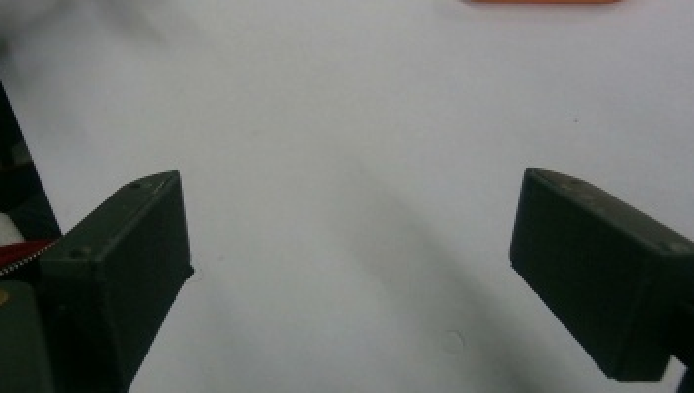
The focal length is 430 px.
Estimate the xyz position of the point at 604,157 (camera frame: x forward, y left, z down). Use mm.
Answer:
(149, -86, -13)

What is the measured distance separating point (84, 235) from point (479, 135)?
5.44 inches

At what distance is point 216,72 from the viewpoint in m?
0.23

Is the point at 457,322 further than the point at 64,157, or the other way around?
the point at 64,157

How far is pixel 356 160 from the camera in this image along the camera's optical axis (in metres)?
0.17

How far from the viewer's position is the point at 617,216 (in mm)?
79

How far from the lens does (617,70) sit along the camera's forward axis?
0.16 metres

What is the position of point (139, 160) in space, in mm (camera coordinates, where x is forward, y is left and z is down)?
(212, 106, -18)

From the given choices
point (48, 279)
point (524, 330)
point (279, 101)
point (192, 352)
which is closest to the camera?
point (48, 279)

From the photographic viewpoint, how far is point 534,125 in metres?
0.16

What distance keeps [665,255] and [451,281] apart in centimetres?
7.8

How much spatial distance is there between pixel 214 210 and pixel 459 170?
4.03 inches

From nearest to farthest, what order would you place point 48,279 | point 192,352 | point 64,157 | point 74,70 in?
1. point 48,279
2. point 192,352
3. point 64,157
4. point 74,70

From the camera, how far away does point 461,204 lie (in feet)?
0.51

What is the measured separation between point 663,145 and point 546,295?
87mm

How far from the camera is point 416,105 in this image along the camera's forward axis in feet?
0.59

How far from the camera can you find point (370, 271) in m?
0.15

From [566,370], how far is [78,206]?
0.720 ft

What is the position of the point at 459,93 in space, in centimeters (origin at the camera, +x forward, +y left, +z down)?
(17.7, -4.5, -4.2)

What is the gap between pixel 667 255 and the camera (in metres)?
0.07
